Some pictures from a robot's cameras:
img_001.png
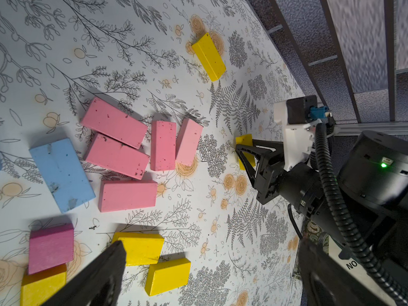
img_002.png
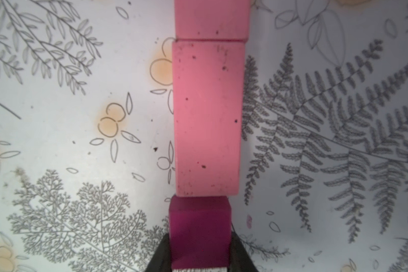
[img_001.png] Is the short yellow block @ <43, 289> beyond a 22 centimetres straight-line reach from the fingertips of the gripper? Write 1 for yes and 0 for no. 0
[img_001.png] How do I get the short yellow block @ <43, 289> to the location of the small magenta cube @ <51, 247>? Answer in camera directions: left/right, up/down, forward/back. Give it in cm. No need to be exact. right: 0, then up: 3, then forward: 0
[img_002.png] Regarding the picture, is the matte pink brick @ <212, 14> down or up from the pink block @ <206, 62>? up
